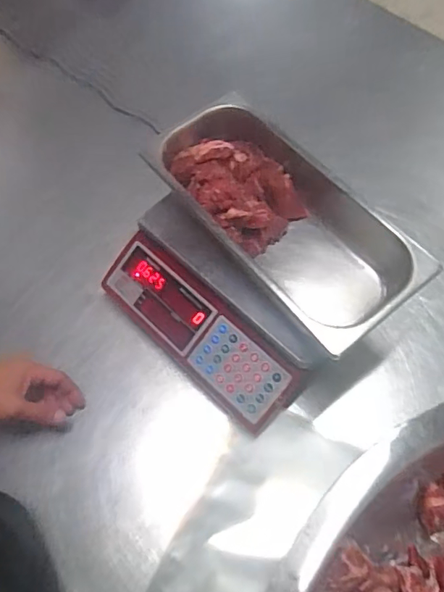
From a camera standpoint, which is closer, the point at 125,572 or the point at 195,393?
the point at 125,572

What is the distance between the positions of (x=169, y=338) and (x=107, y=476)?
18.9 cm

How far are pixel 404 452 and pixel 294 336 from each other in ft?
0.63

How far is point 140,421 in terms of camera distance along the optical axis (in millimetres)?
679

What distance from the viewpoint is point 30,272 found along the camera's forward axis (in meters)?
0.80

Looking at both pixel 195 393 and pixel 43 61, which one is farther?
pixel 43 61

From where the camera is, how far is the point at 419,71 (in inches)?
36.88

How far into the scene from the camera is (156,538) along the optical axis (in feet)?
2.04

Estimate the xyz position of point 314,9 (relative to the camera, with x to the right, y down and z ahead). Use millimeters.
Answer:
(186, -577, 978)

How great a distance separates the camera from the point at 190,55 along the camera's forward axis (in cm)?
100.0

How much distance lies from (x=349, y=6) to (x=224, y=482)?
3.009 ft

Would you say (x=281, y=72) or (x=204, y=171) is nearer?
(x=204, y=171)

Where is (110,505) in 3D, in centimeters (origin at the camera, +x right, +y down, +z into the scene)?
(-13.9, 25.6, 64.1)

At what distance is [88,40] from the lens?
1050 mm

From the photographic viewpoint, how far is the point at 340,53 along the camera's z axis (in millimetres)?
962

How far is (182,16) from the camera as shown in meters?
1.01

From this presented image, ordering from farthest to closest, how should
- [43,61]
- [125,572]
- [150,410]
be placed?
[43,61] > [150,410] > [125,572]

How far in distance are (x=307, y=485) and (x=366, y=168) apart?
54.5cm

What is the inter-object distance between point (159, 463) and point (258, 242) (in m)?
0.31

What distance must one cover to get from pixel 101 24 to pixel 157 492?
94.9cm

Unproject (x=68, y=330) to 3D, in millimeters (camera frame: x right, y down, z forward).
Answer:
(-226, 49, 739)

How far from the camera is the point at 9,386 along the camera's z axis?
1.997ft

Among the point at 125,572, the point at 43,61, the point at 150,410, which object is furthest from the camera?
the point at 43,61
